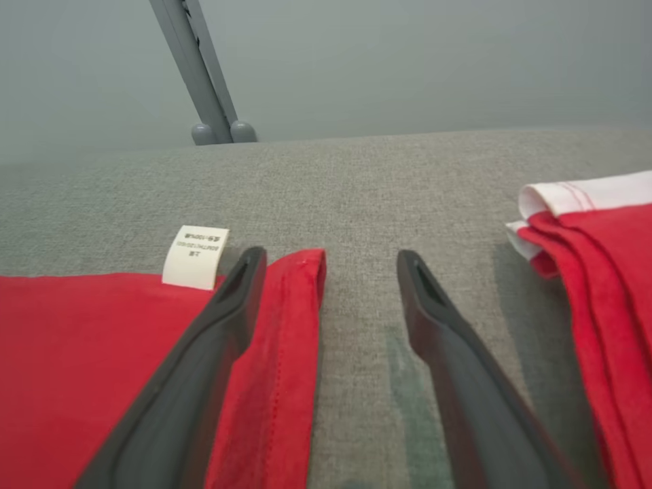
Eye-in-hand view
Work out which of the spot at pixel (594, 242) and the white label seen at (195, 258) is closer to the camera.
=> the spot at pixel (594, 242)
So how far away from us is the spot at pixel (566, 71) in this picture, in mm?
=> 437 mm
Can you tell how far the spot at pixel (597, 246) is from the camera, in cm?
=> 10.1 cm
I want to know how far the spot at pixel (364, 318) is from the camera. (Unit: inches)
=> 5.6 in
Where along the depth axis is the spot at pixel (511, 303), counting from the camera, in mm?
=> 140 mm
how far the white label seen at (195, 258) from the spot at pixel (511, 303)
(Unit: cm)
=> 14.1 cm
